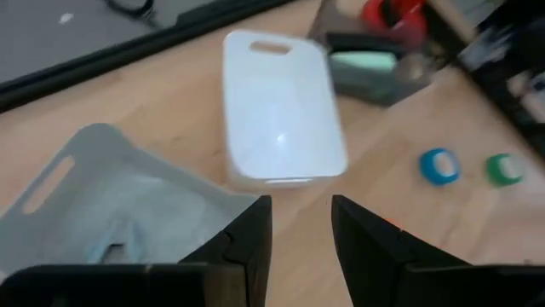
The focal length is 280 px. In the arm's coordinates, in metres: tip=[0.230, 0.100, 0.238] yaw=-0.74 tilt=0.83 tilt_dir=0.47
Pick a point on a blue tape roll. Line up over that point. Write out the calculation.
Blue tape roll: at (441, 175)
Where the gripper would land: (209, 252)
Gap right in the image: about 0.366 m
Gap up in the image: about 0.127 m
Image right, in the arm's axes = (cos(yaw), sin(yaw)) = (cos(-0.74), sin(-0.74)) = (0.738, -0.674)
Image up, in the arm's axes = (-sin(yaw), cos(yaw)) = (0.674, 0.738)
Move = gap right * image right + gap up * image up = 0.366 * (0.738, -0.674) + 0.127 * (0.674, 0.738) = (0.356, -0.153) m
Goal = tip + move = (0.230, 0.100) + (0.356, -0.153) = (0.586, -0.053) m
Distance to move = sqrt(0.356^2 + (-0.153)^2) = 0.387 m
Lined up before the move (within 0.02 m)? 0.387 >= 0.02, so no
